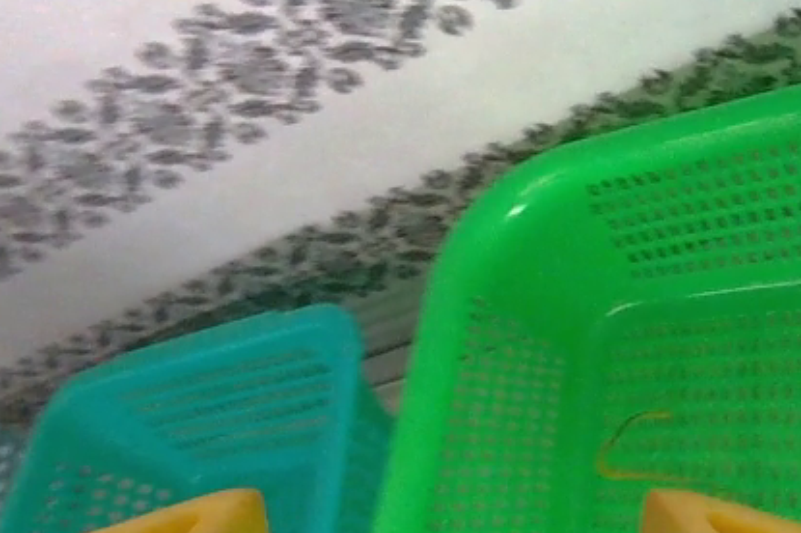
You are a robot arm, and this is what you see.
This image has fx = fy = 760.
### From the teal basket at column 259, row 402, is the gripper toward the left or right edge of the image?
right

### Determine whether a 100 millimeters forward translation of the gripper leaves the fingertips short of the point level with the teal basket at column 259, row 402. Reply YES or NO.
YES

